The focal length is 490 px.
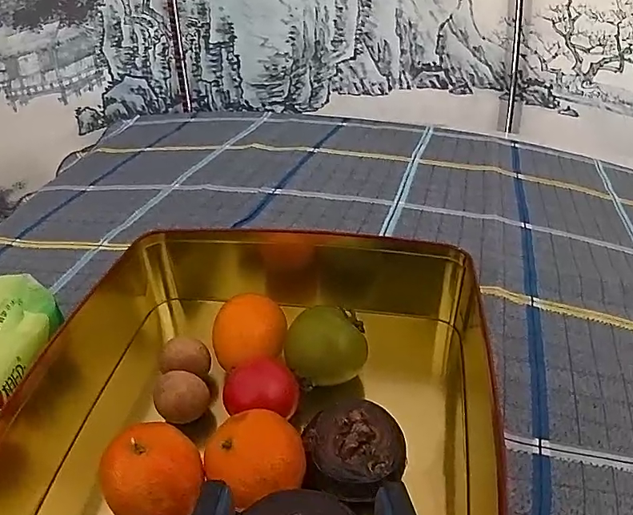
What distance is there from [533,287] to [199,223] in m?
0.245

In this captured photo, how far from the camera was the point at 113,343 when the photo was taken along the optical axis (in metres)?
0.232

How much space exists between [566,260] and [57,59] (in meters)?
0.777

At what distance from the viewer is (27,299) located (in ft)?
0.744

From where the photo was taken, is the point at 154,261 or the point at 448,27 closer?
the point at 154,261

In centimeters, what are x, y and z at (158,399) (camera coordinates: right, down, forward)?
(-6.9, 5.9, 19.9)

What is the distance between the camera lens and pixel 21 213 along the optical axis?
1.438 ft

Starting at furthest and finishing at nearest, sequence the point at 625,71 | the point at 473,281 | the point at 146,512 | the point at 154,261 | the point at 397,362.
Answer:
1. the point at 625,71
2. the point at 154,261
3. the point at 397,362
4. the point at 473,281
5. the point at 146,512

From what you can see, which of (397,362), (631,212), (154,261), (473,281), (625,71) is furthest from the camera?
(625,71)

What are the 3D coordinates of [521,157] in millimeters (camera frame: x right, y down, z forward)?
(223, -119, 509)

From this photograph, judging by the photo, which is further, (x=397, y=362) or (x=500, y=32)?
(x=500, y=32)

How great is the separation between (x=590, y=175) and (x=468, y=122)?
0.894 feet

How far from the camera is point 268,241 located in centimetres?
25.6

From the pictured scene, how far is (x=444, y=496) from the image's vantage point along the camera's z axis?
174mm

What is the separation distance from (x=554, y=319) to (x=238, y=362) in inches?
7.26

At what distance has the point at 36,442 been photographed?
16.8 cm

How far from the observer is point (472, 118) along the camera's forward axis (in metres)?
0.718

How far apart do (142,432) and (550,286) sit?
259 millimetres

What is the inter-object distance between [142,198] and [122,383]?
9.49 inches

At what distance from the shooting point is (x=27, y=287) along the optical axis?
23.1cm

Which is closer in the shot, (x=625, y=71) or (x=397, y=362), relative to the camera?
(x=397, y=362)

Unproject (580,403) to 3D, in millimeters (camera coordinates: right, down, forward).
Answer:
(132, 66, 213)

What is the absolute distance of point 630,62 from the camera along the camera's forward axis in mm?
606
